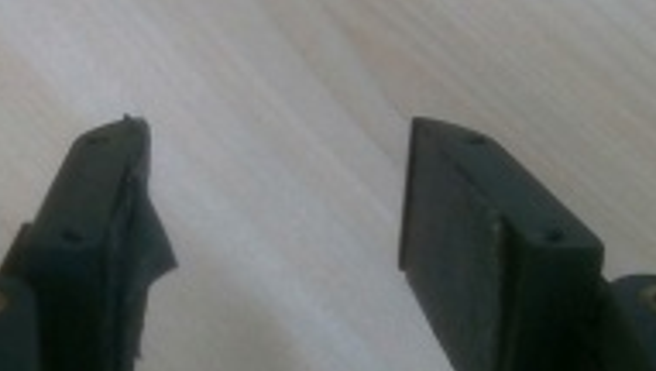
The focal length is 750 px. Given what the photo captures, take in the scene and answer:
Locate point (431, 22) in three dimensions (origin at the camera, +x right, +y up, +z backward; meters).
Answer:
(0.025, 0.041, -0.190)

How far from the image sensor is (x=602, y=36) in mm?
200

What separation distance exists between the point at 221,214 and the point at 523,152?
7.4 centimetres

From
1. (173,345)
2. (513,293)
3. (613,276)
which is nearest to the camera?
(513,293)

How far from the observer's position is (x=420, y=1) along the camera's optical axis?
191 mm

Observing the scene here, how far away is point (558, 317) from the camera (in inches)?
3.09

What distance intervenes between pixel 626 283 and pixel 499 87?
0.12 meters

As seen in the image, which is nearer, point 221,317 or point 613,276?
point 221,317

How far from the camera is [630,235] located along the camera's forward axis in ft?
0.61

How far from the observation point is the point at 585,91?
194 mm

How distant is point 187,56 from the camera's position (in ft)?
0.57

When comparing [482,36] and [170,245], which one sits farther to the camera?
[482,36]

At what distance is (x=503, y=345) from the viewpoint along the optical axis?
0.263ft

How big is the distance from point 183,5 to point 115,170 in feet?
0.33

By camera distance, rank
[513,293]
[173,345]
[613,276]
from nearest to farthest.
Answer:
[513,293] < [173,345] < [613,276]

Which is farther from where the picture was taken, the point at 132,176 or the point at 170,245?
the point at 170,245

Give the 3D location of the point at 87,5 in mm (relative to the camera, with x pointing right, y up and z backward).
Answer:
(-58, 43, -170)

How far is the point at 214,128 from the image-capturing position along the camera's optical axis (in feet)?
0.56

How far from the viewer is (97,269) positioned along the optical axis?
2.80 inches

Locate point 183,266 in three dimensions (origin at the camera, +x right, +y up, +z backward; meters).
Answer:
(-0.031, -0.017, -0.160)

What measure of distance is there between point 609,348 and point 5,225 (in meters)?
0.12

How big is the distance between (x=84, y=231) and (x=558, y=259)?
4.6 cm
